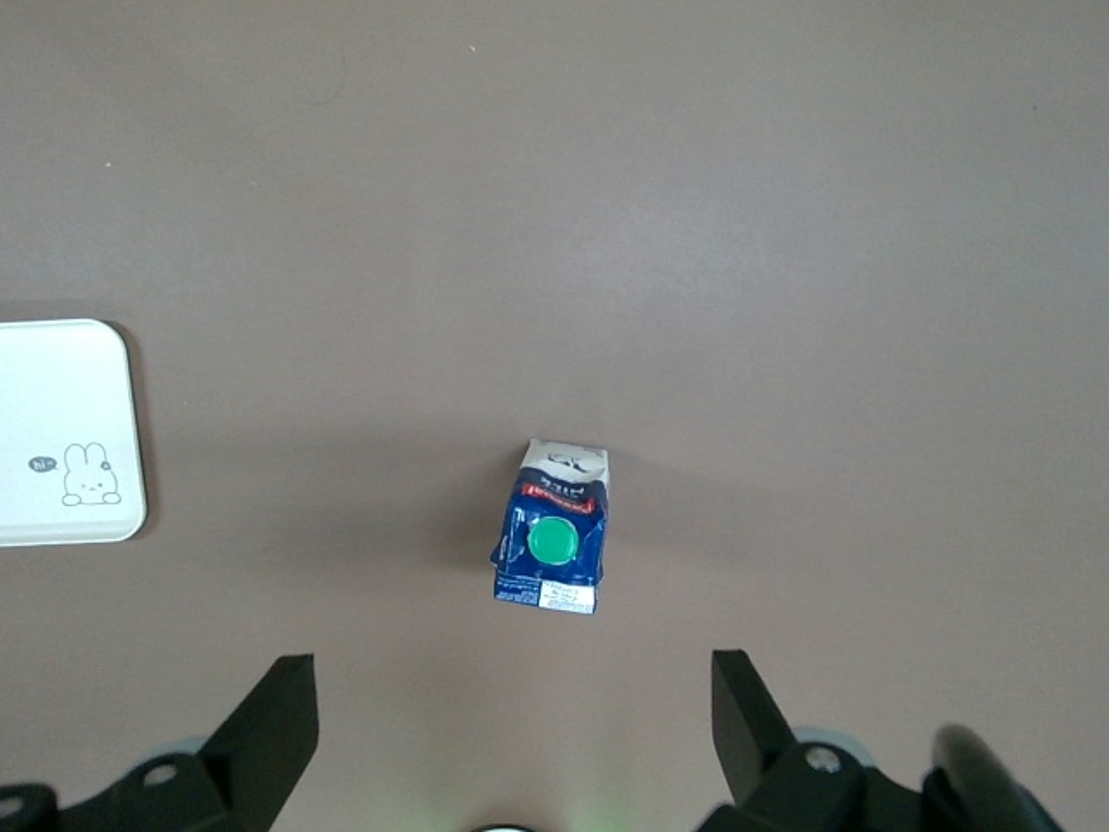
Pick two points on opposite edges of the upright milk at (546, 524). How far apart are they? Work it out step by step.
Real size: about 6.9 cm
Opposite edges: (505, 518), (603, 533)
Apparent size = sqrt((603 - 505)^2 + (533 - 518)^2) = 99 px
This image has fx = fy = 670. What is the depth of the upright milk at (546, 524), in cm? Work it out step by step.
Depth = focal length * real size / apparent size = 670 * 6.9 / 99 = 46.7 cm
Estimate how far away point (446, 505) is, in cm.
66.5
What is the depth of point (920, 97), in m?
0.60
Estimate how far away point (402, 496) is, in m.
0.66
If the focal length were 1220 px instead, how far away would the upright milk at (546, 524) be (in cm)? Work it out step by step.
Depth = focal length * real size / apparent size = 1220 * 6.9 / 99 = 85.0 cm
